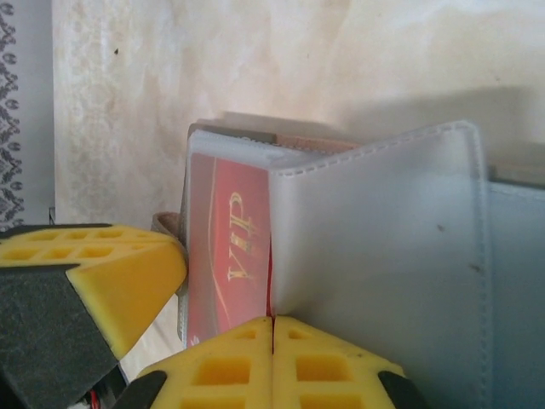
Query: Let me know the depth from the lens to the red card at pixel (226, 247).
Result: roughly 12.0 cm
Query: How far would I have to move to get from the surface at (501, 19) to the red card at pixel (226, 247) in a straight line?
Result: roughly 9.6 cm
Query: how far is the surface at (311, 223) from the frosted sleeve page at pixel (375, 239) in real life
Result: roughly 1.6 cm
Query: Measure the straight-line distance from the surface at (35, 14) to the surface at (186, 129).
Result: roughly 45.6 cm
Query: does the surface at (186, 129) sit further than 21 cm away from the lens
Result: nope
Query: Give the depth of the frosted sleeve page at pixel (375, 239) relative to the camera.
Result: roughly 7.5 cm
